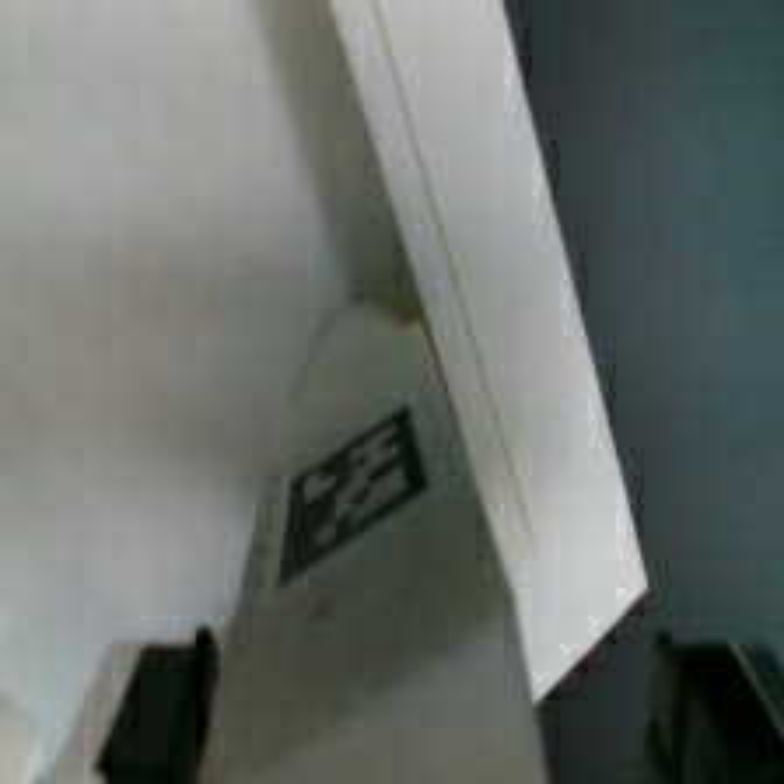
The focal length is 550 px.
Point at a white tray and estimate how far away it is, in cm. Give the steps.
Pixel: (491, 316)
Edges: (439, 350), (580, 309)
Size in the image = √((580 - 439)² + (350 - 309)²) = 147 px
Actual size ≈ 2.8 cm
Distance from the camera = focal length · actual size / size in the image = 550 · 2.8 / 147 = 10.5 cm
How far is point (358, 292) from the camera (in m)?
0.13
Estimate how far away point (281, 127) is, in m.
0.12
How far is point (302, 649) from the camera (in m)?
0.06
